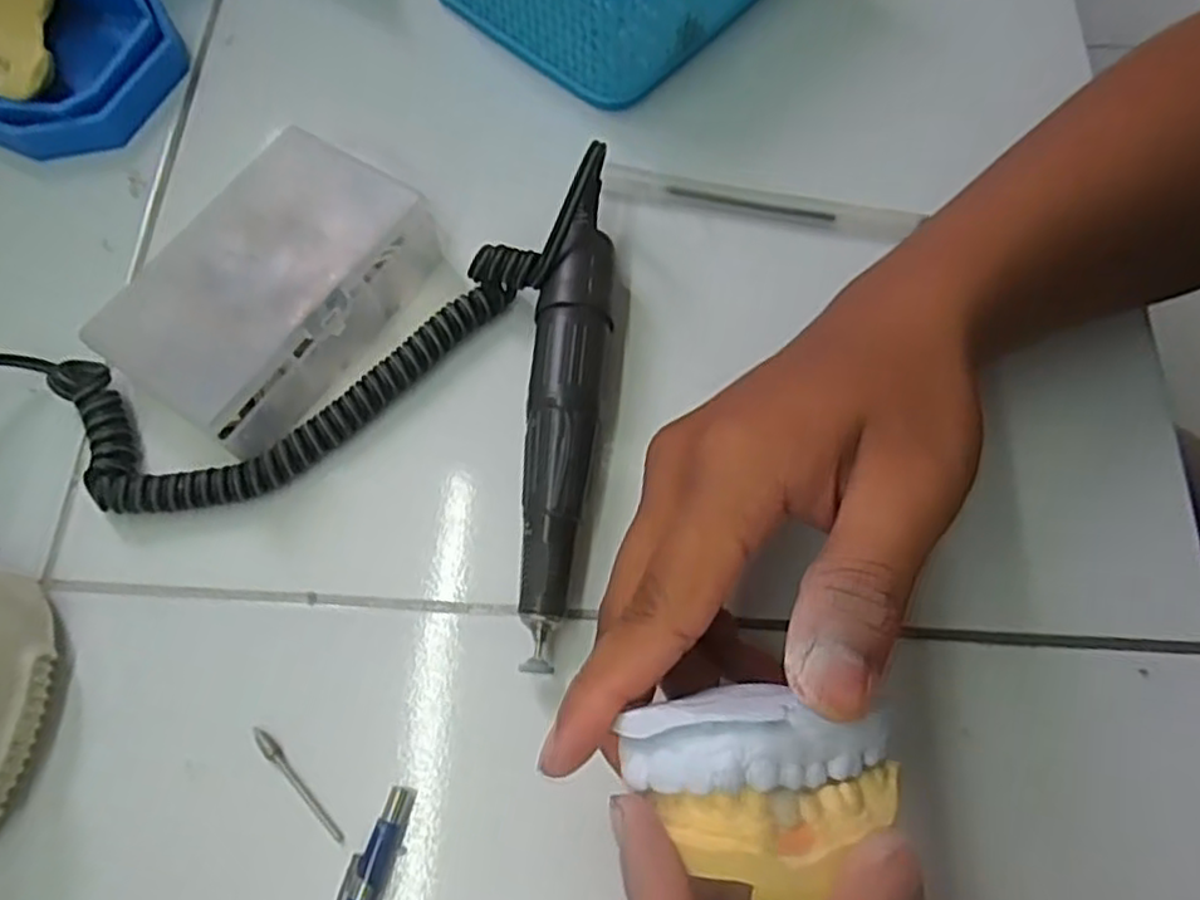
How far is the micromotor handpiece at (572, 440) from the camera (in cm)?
28.7
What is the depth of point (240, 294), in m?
0.281
